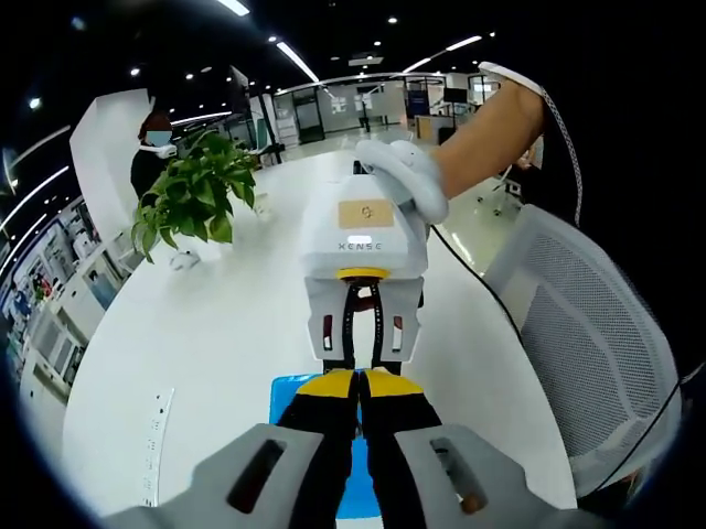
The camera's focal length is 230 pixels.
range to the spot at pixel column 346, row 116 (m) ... 5.437
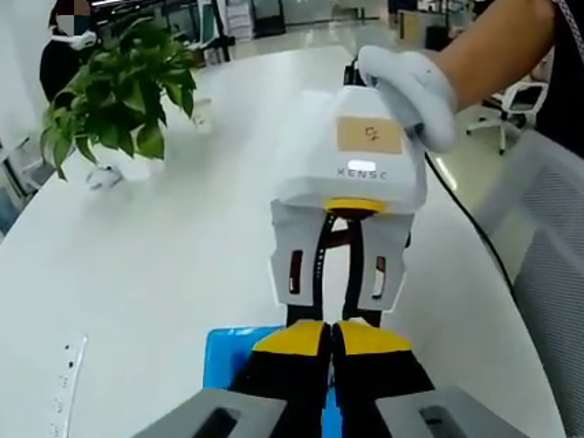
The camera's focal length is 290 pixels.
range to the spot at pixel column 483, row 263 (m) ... 0.309
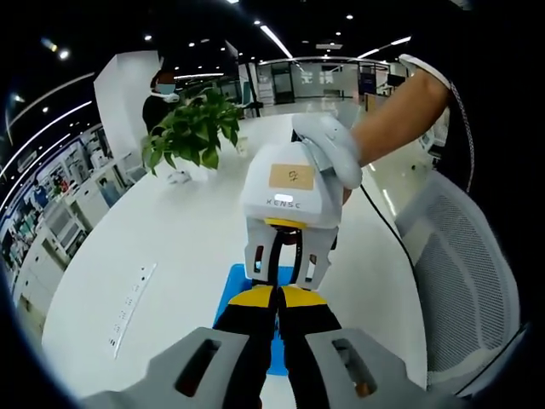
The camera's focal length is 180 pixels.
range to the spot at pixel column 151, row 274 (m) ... 0.332
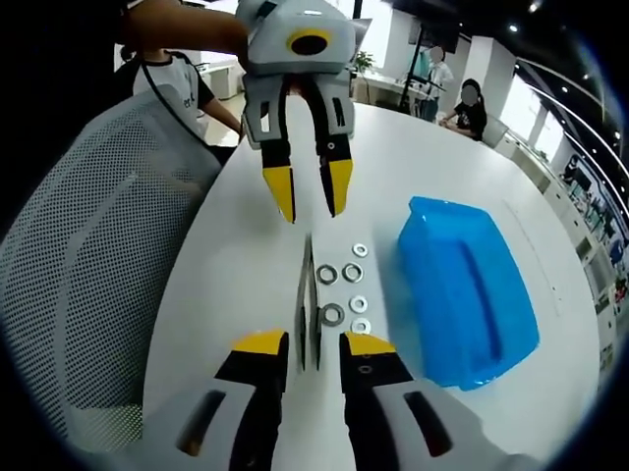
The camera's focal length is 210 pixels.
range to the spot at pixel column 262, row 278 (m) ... 0.167
